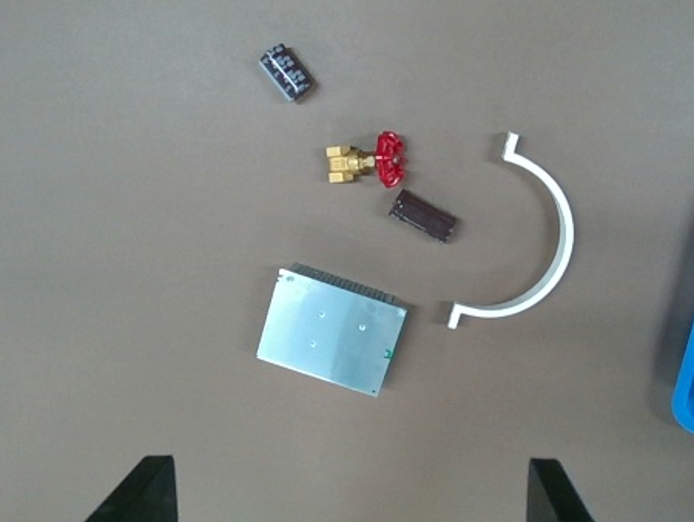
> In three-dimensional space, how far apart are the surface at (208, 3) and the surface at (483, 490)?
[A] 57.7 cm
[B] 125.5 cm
[A] 57.7 cm
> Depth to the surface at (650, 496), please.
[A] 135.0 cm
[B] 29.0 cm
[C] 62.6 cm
[C] 62.6 cm
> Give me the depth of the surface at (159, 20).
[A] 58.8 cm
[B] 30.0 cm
[A] 58.8 cm
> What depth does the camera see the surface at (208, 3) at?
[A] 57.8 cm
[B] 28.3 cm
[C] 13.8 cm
[A] 57.8 cm
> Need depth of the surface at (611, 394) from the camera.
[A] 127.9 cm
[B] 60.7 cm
[B] 60.7 cm
